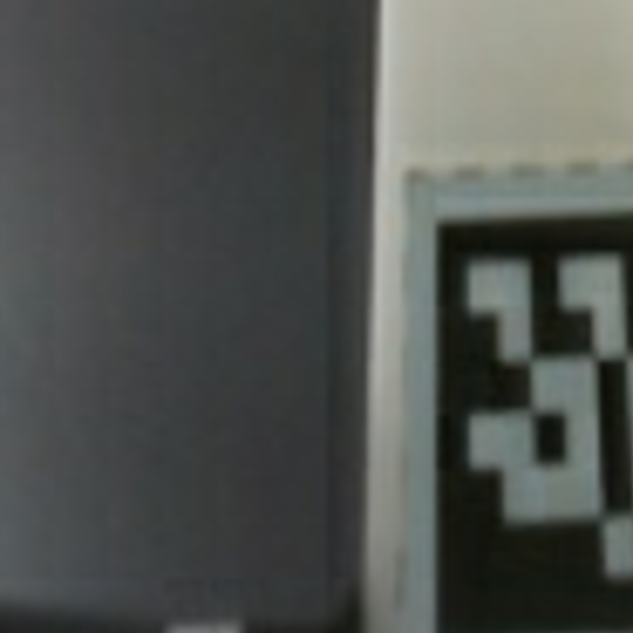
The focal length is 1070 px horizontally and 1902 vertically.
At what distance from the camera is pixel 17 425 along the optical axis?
0.40 meters

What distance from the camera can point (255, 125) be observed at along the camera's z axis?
306 mm

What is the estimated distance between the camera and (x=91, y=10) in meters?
0.30

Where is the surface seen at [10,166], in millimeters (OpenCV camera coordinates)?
(-88, -25, 332)

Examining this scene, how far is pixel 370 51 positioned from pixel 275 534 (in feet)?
0.49

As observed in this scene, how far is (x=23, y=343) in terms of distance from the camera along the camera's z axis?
37.3 centimetres

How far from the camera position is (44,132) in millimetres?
323

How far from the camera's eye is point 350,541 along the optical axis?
0.40 metres

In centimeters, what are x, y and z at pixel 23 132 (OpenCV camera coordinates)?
(-8.2, -3.0, 32.4)

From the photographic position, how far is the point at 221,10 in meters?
0.29

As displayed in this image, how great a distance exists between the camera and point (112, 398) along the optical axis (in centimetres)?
38.1

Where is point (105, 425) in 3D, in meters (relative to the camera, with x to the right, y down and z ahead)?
(-0.071, 0.020, 0.390)

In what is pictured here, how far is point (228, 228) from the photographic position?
1.080 ft
